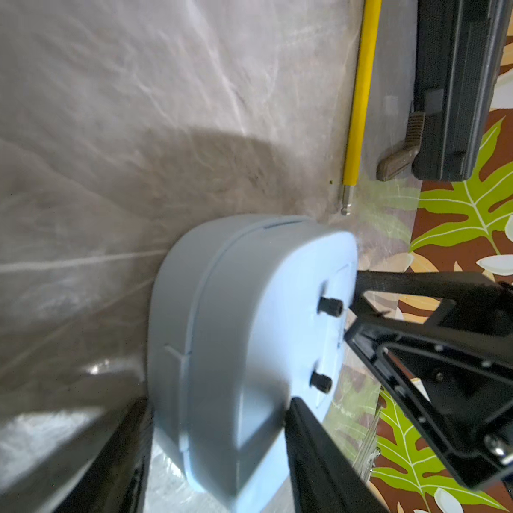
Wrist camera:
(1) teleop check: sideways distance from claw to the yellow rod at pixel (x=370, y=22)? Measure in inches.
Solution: 3.7 inches right to line up with the yellow rod at pixel (x=370, y=22).
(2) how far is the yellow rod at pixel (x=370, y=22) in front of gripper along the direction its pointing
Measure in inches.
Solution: About 6.1 inches along the axis.
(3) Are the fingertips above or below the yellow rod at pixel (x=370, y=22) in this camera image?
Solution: In the camera image, the fingertips are below the yellow rod at pixel (x=370, y=22).
